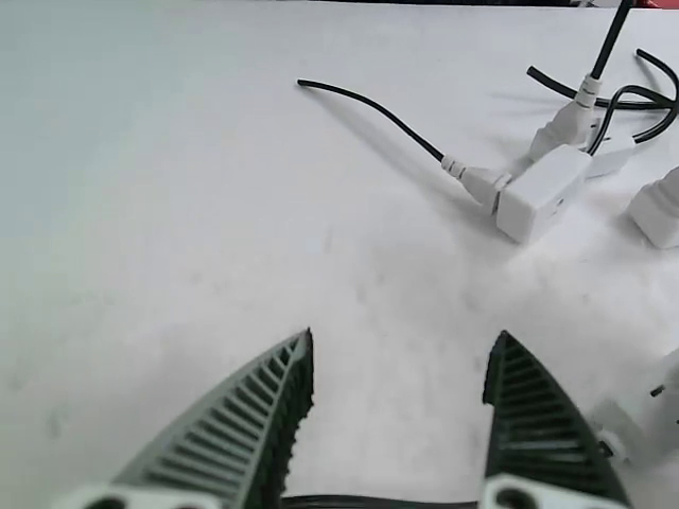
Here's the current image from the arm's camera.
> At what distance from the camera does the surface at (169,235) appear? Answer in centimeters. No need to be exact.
25 centimeters
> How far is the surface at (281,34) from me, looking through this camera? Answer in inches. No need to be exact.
15 inches
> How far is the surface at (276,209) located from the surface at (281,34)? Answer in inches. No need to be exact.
7 inches
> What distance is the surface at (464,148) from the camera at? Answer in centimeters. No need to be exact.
29 centimeters
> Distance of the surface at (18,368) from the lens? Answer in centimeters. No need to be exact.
21 centimeters
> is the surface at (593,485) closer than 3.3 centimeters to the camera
No
